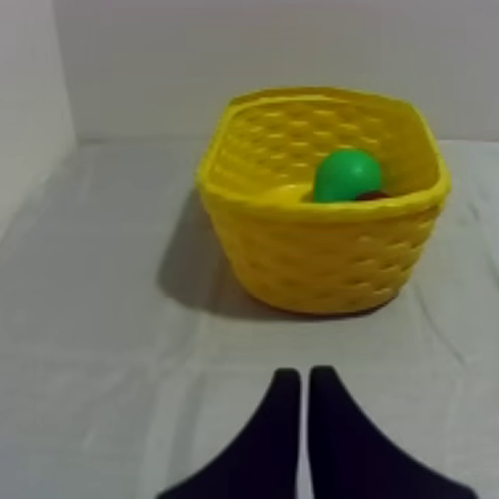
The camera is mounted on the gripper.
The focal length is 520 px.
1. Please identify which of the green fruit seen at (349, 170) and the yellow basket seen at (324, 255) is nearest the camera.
Going with the yellow basket.
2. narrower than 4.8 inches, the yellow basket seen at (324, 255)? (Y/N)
N
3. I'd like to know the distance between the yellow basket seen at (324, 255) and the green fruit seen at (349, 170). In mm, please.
I'd say 141 millimeters.
